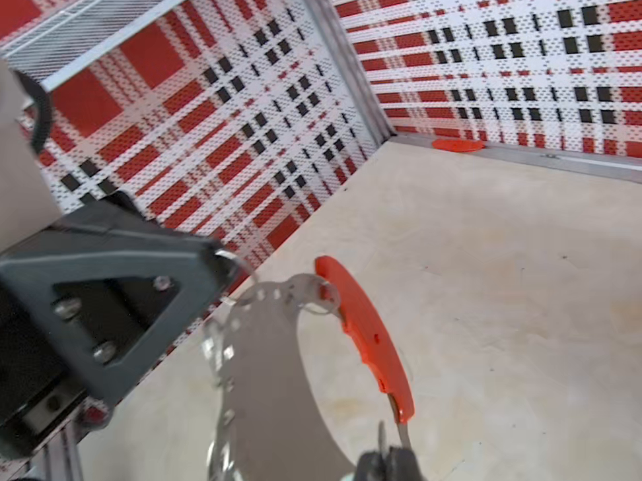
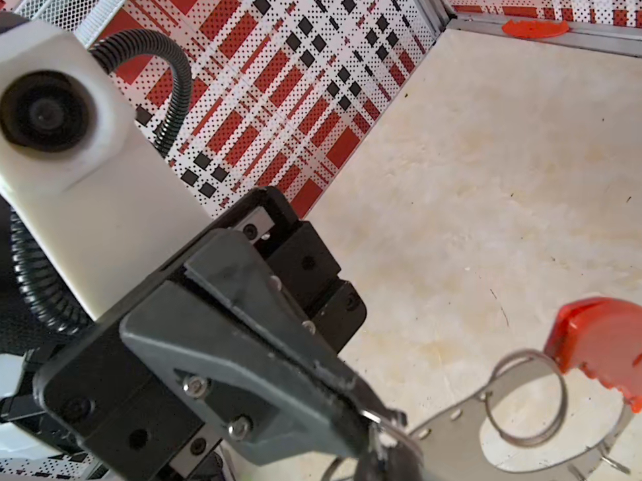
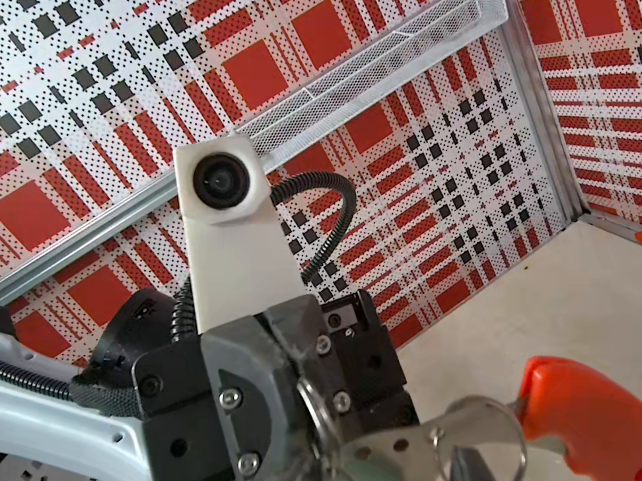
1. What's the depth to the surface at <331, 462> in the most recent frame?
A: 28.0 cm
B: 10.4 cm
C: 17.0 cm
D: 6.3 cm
B: 10.4 cm
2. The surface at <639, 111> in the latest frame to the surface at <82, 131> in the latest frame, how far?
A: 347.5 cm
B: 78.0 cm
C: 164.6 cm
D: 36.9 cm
B: 78.0 cm
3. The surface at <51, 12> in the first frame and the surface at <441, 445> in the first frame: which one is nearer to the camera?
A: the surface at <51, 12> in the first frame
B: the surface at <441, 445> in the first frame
B: the surface at <441, 445> in the first frame
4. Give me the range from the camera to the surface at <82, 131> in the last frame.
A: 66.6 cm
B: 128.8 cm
A: 66.6 cm
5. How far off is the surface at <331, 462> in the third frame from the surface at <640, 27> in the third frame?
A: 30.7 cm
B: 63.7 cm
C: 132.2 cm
B: 63.7 cm
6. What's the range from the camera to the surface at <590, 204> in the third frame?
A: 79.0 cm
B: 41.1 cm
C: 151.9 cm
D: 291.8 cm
A: 79.0 cm
